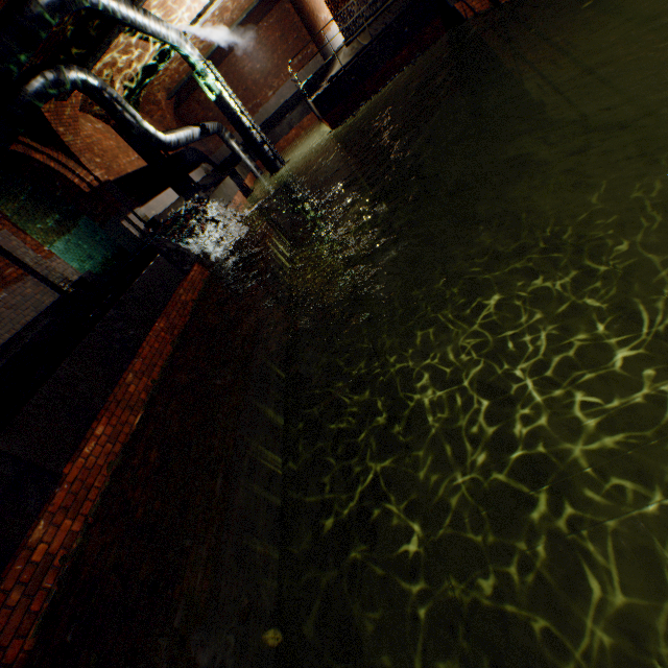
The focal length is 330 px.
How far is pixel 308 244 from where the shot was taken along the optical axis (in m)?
17.4

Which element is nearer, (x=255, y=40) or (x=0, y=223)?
(x=0, y=223)

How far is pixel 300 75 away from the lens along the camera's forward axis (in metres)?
21.3

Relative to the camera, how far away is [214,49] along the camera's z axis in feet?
54.3

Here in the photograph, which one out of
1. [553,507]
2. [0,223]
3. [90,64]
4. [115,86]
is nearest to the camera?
[553,507]

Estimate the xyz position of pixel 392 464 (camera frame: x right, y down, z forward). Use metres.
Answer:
(1.12, 2.48, 6.32)

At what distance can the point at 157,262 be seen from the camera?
280 inches

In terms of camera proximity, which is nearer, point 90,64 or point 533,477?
point 533,477

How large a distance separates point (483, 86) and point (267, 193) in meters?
12.3

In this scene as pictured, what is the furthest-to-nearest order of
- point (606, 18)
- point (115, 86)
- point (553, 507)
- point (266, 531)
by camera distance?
point (115, 86), point (606, 18), point (266, 531), point (553, 507)

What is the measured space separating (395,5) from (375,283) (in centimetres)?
1034

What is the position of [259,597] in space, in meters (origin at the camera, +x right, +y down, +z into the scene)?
(-1.08, 3.83, 4.85)

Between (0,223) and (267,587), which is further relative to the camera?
(0,223)

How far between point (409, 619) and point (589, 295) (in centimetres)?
625

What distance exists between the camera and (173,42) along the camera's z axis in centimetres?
1135

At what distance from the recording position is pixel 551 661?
3756 mm

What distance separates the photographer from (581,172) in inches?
315

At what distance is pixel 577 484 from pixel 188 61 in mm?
17506

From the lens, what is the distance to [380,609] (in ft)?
15.7

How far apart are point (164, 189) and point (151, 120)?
241 inches

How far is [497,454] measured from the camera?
5520mm

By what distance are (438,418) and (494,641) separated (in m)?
3.32

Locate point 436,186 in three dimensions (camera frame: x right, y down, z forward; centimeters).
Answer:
(397, -570, 1288)
